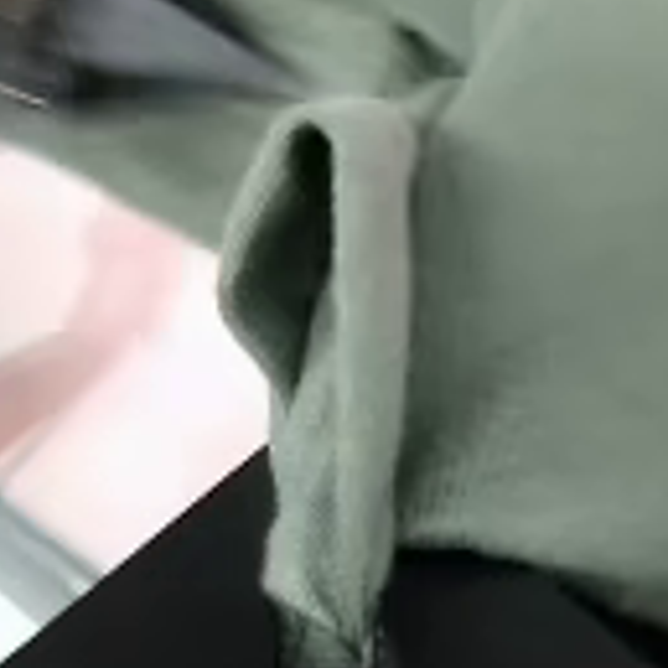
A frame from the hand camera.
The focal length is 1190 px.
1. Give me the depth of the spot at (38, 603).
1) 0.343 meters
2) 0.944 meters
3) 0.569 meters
3
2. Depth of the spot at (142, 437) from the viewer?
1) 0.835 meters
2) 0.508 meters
2
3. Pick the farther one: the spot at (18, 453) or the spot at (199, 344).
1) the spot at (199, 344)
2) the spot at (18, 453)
2
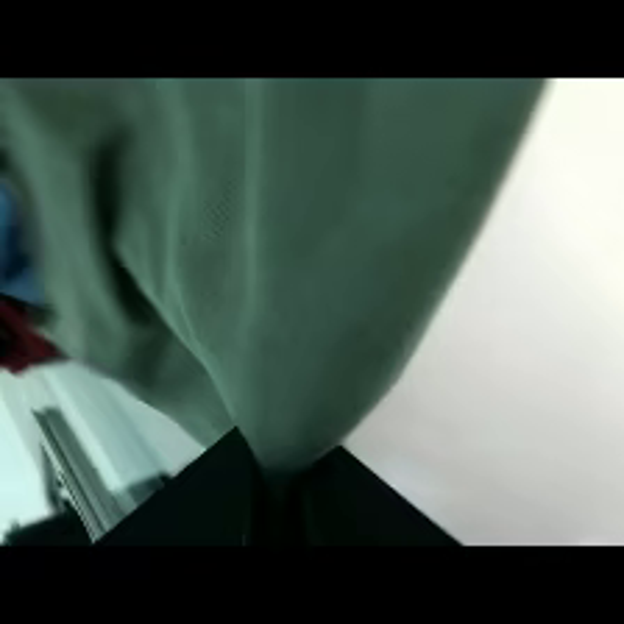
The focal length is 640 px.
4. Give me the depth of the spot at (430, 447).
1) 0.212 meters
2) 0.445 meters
1
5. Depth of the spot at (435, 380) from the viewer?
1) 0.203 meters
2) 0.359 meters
1
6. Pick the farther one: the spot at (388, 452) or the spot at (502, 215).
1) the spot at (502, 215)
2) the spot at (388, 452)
2
